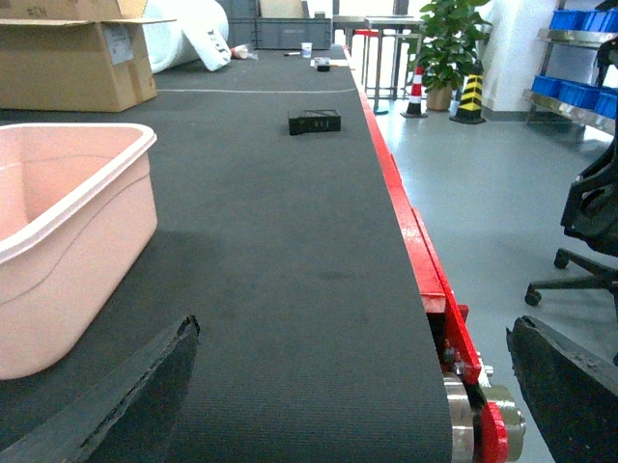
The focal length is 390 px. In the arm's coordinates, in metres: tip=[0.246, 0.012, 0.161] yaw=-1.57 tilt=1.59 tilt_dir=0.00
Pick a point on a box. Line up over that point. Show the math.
Box: pixel (69, 280)
Where the gripper would land: below the image
Gap right in the image ≈ -0.231 m
Gap up in the image ≈ 0.199 m
Image right, in the arm's axes = (cos(yaw), sin(yaw)) = (cos(-1.57), sin(-1.57)) = (0.001, -1.000)
Image up, in the arm's axes = (-sin(yaw), cos(yaw)) = (1.000, 0.001)
Move = gap right * image right + gap up * image up = -0.231 * (0.001, -1.000) + 0.199 * (1.000, 0.001) = (0.199, 0.231) m
Target = tip + move = (0.246, 0.012) + (0.199, 0.231) = (0.445, 0.243) m
Length of the move = sqrt(0.199^2 + 0.231^2) = 0.305 m
Already lined up (within 0.02 m)? 0.305 >= 0.02, so no
